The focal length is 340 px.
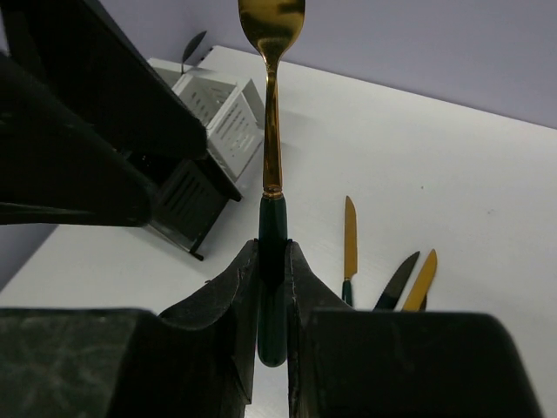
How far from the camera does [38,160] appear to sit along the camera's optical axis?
7.8cm

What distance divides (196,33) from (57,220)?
738 mm

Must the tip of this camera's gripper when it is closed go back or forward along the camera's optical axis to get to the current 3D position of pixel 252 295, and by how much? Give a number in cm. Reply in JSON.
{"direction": "back", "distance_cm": 3.7}

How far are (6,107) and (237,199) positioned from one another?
16.77 inches

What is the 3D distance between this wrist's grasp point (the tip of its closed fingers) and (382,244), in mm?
296

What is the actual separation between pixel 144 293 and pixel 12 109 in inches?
17.43

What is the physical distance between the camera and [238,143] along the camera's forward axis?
455mm

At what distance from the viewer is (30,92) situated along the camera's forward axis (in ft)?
0.24

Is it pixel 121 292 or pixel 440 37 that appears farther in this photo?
pixel 121 292

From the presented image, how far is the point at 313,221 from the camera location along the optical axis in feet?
1.49

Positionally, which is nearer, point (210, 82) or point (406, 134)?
point (210, 82)

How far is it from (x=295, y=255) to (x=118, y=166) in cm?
6.5

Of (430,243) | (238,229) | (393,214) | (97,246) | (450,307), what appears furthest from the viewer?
(97,246)

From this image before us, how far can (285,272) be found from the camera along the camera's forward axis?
107 millimetres

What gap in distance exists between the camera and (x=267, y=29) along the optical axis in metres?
0.12

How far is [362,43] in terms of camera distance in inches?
19.50

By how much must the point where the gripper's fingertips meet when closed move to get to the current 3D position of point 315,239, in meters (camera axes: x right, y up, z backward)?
(0.044, -0.023, -0.294)

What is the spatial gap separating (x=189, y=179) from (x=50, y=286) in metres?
0.31

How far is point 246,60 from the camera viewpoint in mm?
647

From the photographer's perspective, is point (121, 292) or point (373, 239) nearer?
point (373, 239)

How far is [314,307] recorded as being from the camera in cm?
7.7

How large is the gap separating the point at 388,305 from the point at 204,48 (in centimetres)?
63.8

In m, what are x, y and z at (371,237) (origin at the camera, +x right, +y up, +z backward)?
(0.106, -0.037, -0.424)

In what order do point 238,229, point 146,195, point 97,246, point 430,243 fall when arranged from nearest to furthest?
point 146,195, point 430,243, point 238,229, point 97,246

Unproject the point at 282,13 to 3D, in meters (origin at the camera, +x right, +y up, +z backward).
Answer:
(-0.001, 0.068, -0.118)

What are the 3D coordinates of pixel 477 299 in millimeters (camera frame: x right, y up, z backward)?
(205, -98, -363)

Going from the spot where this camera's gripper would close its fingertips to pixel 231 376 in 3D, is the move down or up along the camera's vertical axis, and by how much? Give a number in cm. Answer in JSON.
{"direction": "down", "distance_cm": 1.8}
